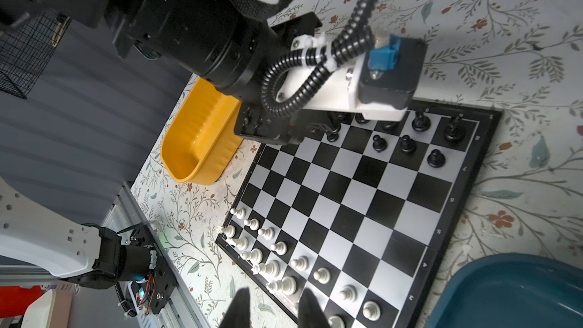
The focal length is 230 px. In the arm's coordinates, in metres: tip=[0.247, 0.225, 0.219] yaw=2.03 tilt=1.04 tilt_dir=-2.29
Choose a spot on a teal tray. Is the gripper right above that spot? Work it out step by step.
Teal tray: pixel (531, 325)
Going straight down, the gripper lands at: (377, 293)
Error right in the image ≈ 0.111 m
Error up in the image ≈ -0.022 m
Image right, in the arm's axes = (cos(yaw), sin(yaw)) = (cos(2.03), sin(2.03)) = (-0.443, 0.896)
Image up, in the arm's axes = (-sin(yaw), cos(yaw)) = (-0.896, -0.443)
Move = error right × image right + error up × image up = 0.111 × (-0.443, 0.896) + (-0.022) × (-0.896, -0.443) = (-0.029, 0.109) m
Goal = tip + move = (0.247, 0.225) + (-0.029, 0.109) = (0.218, 0.334) m
Distance to move = √((-0.029)² + 0.109²) = 0.113 m
Lined up (within 0.02 m)? 0.113 ≥ 0.02, so no
